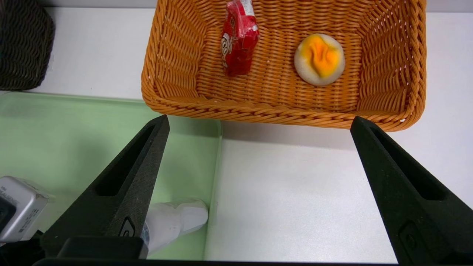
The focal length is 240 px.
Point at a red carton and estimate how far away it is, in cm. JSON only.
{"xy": [238, 40], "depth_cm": 25.1}
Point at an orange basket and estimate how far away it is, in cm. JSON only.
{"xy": [170, 55], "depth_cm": 30.2}
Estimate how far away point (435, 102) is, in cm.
31.3
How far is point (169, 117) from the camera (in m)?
0.350
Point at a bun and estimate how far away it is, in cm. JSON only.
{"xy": [320, 59], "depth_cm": 29.0}
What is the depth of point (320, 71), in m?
0.292
